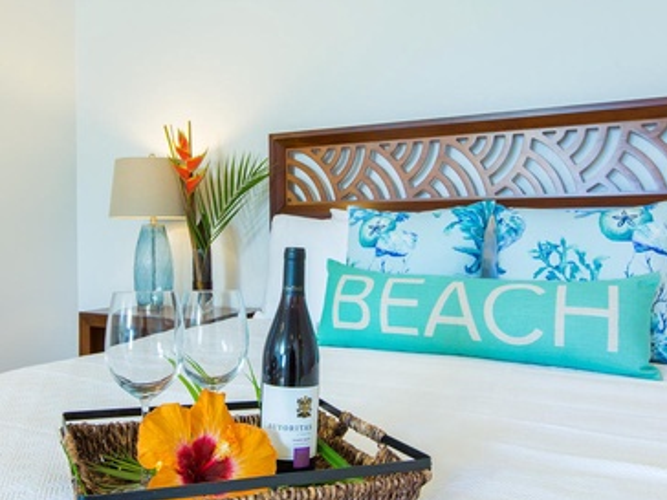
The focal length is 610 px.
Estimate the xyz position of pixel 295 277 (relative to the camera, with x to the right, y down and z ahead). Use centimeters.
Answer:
(-5, 3, 77)

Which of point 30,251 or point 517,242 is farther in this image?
point 30,251

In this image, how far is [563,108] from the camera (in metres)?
2.09

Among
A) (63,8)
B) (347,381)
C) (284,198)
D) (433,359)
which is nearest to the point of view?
(347,381)

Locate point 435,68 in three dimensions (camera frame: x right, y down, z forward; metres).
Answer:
(0.39, -0.71, 2.41)

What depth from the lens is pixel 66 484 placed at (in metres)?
0.71

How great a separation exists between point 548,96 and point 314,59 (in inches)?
37.8

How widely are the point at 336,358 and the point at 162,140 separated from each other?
181cm

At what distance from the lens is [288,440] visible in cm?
71

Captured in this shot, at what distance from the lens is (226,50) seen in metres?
2.79

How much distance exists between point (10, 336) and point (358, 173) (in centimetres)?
182

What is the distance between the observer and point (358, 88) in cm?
254

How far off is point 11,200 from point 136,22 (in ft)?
3.57

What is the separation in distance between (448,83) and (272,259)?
0.96 metres

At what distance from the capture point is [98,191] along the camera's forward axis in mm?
3114

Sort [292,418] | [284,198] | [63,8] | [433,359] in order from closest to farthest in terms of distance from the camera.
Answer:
[292,418] → [433,359] → [284,198] → [63,8]

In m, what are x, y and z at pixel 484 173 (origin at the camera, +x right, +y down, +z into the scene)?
(0.54, -0.28, 2.26)

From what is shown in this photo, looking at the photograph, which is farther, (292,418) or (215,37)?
(215,37)

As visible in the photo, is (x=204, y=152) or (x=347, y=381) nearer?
(x=347, y=381)

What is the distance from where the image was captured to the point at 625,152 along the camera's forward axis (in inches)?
82.7

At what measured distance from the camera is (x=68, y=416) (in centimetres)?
80

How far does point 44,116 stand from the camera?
2951mm

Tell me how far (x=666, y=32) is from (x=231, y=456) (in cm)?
212
